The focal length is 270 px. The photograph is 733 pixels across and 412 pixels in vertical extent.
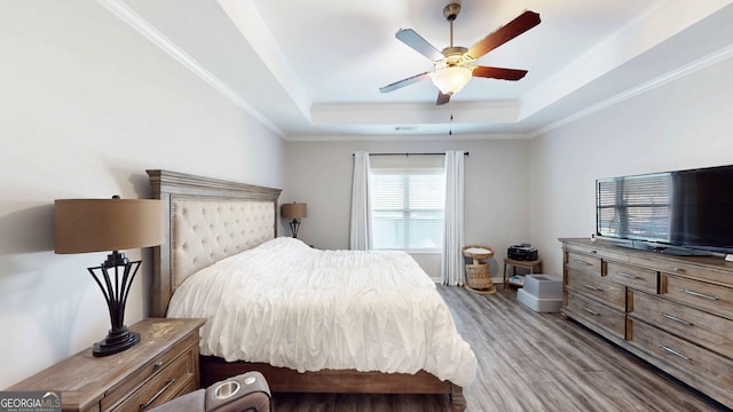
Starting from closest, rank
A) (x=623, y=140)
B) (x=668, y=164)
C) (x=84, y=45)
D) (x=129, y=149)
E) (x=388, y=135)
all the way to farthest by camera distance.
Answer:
(x=84, y=45)
(x=129, y=149)
(x=668, y=164)
(x=623, y=140)
(x=388, y=135)

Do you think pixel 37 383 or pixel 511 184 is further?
pixel 511 184

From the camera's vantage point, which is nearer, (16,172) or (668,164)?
(16,172)

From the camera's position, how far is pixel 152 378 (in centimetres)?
124

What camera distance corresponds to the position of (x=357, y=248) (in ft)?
14.8

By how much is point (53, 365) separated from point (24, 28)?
147 cm

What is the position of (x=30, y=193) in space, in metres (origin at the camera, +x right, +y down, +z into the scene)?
(-1.44, -0.05, 1.15)

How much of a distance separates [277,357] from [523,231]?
4.34 m

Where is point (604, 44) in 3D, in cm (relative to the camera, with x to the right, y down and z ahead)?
(207, -141, 234)

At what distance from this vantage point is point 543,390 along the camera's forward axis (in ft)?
6.50

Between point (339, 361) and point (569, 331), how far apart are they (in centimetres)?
265

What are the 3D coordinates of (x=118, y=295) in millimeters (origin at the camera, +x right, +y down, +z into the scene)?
(-1265, 459, 1366)

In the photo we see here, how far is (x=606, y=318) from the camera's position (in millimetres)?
2584

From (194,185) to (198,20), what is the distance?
111 cm

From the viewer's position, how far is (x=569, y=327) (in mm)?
2955

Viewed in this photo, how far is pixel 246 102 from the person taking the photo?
3014 mm

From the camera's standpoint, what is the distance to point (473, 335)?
9.15 ft

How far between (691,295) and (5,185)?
3.93 m

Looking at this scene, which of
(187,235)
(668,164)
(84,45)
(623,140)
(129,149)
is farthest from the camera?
(623,140)

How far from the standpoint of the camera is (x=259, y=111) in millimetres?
3314

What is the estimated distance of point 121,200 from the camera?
1116 mm

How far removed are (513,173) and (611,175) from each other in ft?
5.11
